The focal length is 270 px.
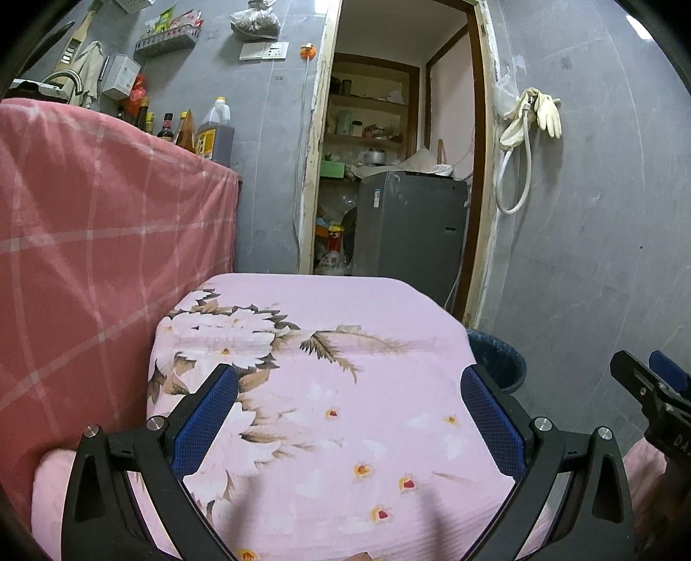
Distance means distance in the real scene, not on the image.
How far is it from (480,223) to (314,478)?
3.578 ft

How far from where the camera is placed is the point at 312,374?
254 mm

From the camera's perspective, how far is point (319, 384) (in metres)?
0.241

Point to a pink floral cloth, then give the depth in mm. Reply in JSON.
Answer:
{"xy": [328, 389], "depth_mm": 234}

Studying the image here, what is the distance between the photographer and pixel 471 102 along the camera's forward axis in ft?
3.760

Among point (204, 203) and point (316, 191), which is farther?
point (316, 191)

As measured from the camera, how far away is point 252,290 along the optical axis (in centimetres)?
47.2

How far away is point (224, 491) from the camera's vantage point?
0.380ft

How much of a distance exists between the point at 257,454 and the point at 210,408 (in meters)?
0.099

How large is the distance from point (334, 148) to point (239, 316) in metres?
1.947

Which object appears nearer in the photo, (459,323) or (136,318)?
(136,318)

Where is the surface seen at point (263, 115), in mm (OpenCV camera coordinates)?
(-275, -579, 705)

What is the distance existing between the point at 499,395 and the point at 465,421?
0.481 feet

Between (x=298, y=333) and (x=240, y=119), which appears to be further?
(x=240, y=119)

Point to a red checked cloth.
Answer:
[99, 242]

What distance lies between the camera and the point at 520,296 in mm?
898

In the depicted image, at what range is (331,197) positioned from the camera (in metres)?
1.966

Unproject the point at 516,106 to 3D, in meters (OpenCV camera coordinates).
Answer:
(0.641, -0.698, 0.661)

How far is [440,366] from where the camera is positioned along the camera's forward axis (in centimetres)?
29.5
